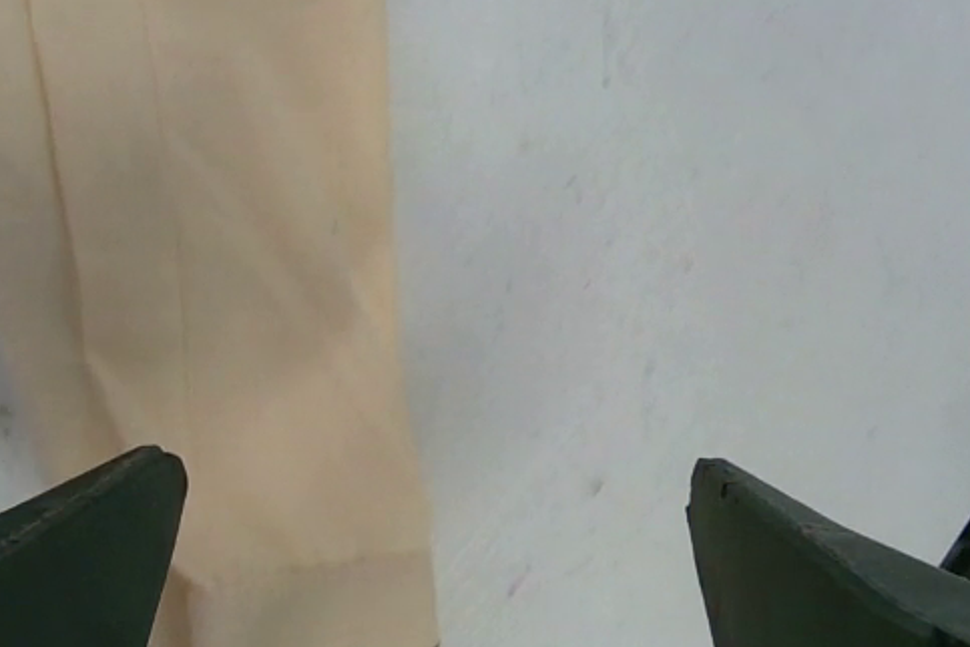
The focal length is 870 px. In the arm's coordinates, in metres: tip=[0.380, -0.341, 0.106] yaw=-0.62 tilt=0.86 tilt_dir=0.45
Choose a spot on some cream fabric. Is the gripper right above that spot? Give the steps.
Cream fabric: pixel (143, 21)
Spot straight below the gripper: (269, 389)
Offset right in the picture ≈ -0.028 m
Offset up in the picture ≈ 0.089 m
Picture right, in the arm's axes = (cos(yaw), sin(yaw)) = (cos(-0.62), sin(-0.62)) = (0.814, -0.581)
Picture up, in the arm's axes = (-sin(yaw), cos(yaw)) = (0.581, 0.814)
Move = offset right × picture right + offset up × picture up = -0.028 × (0.814, -0.581) + 0.089 × (0.581, 0.814) = (0.029, 0.089) m
Target = tip + move = (0.380, -0.341) + (0.029, 0.089) = (0.409, -0.252) m
Distance to move = √(0.029² + 0.089²) = 0.094 m
Lined up (within 0.02 m)? 0.094 ≥ 0.02, so no
